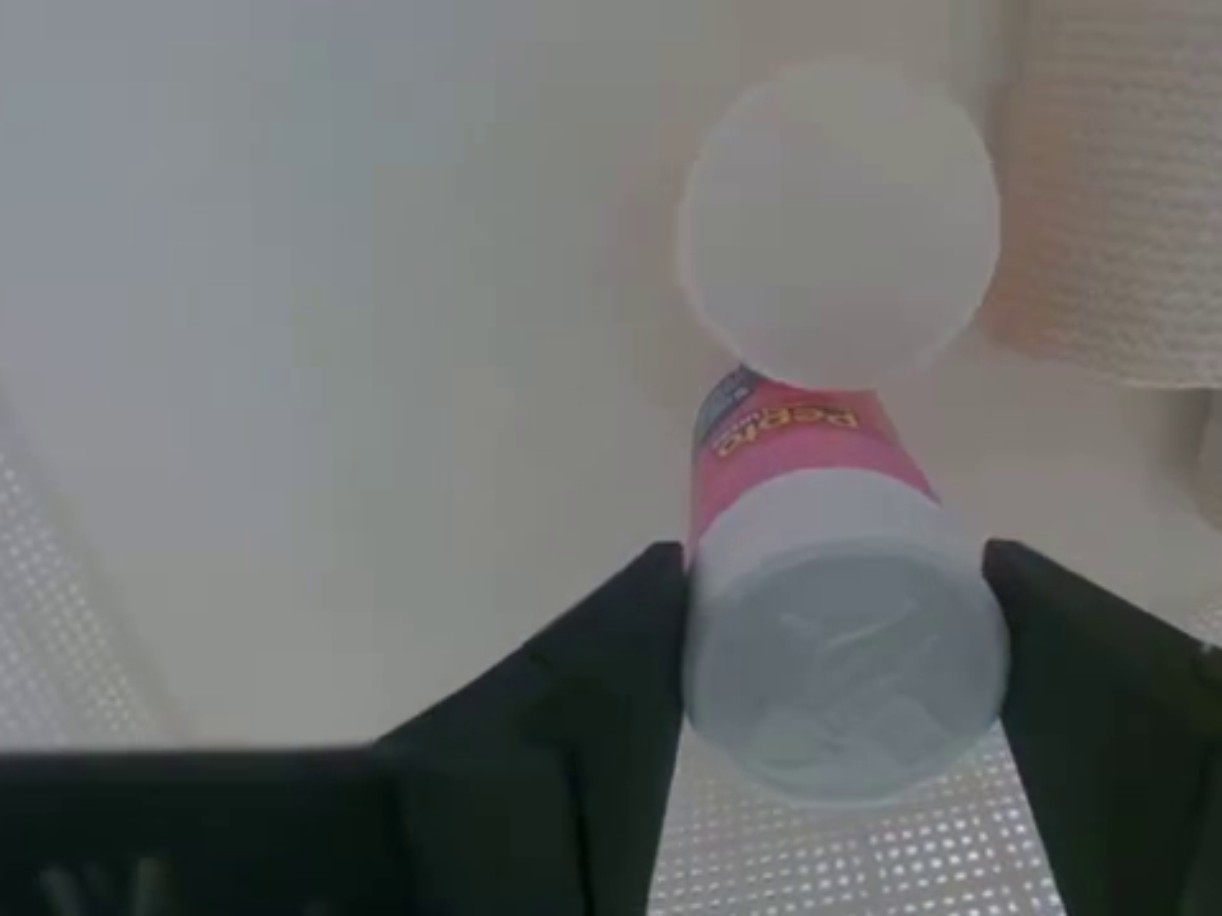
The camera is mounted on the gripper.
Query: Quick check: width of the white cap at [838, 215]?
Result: 4.0 centimeters.
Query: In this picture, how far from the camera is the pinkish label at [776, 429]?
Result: 11.0 centimeters.
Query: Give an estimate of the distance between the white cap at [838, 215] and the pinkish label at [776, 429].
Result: 2.8 centimeters.
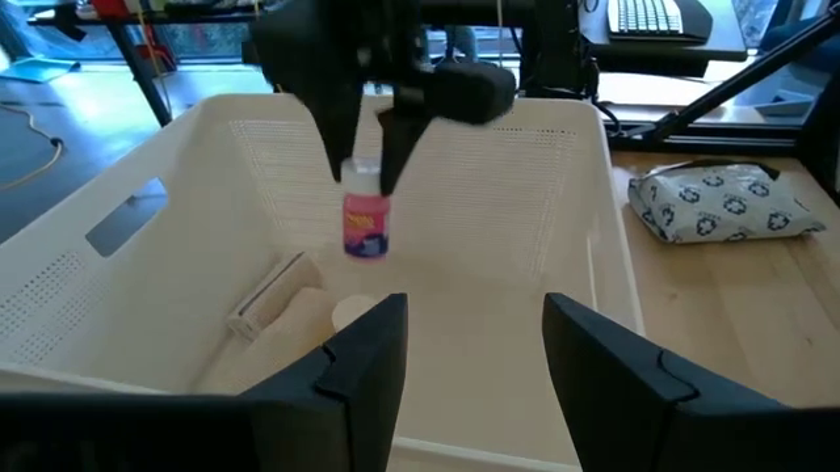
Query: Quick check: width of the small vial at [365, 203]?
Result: 3.6 centimeters.
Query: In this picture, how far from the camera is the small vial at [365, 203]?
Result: 32.6 centimeters.
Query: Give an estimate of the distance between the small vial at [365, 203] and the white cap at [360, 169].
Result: 2.7 centimeters.
